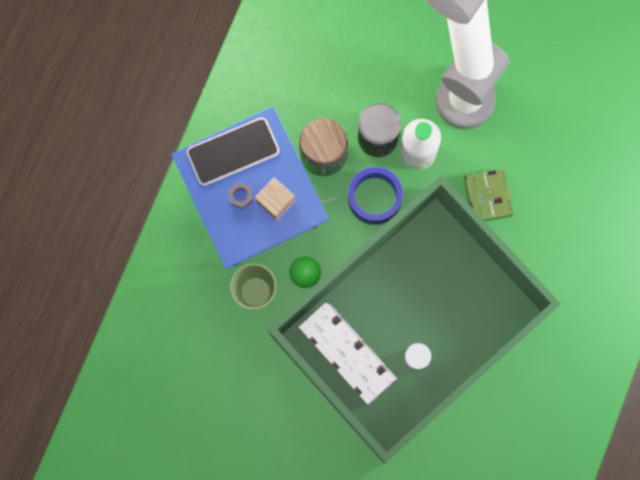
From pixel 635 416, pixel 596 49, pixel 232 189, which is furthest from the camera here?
pixel 635 416

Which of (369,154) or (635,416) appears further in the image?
(635,416)

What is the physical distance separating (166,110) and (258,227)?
87.3cm

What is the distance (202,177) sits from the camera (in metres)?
2.37

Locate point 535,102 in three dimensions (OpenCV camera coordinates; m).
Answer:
(0.394, -0.251, 2.515)

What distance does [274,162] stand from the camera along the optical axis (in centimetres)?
237.8

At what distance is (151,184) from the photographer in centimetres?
312.0

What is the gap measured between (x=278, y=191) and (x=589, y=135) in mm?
599

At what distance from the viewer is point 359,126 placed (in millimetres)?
2400

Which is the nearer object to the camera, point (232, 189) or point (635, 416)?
point (232, 189)

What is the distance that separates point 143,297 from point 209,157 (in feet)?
0.95

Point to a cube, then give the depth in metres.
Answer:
(275,199), 2.318 metres

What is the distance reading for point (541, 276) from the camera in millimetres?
2459

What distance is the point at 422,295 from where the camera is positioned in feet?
8.05

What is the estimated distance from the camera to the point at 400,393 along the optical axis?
2423 mm

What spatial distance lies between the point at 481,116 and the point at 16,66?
4.011ft

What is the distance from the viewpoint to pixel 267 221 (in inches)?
92.90

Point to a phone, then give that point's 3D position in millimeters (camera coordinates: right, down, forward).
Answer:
(233, 151), at (-149, -153, 2373)

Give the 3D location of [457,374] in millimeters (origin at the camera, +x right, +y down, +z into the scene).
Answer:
(243, 237, 2428)
